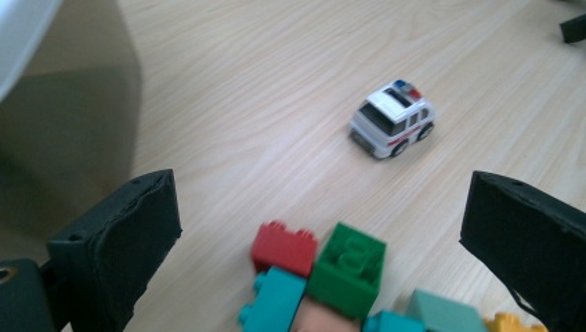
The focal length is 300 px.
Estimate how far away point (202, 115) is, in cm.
24.6
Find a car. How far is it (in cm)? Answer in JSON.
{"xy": [393, 126], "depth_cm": 19.9}
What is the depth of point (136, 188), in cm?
7.7
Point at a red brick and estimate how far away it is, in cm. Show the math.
Position in the image: (284, 246)
Edges: (252, 244), (315, 252)
Size in the image = √((315 - 252)² + (252 - 244)²) = 64 px
True size ≈ 3.2 cm
Distance = focal length × true size / size in the image = 300 × 3.2 / 64 = 15.0 cm
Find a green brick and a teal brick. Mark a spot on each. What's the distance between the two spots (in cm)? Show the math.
Green brick: pixel (348, 267), depth ≈ 15.2 cm
Teal brick: pixel (274, 306), depth ≈ 13.7 cm
Difference in the image plane ≈ 3.9 cm
Depth difference = 15.2 - 13.7 = 1.5 cm
Straight-line distance = √(difference in the image plane² + depth difference²) = √(3.9² + 1.5²) = 4.2 cm
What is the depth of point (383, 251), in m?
0.169
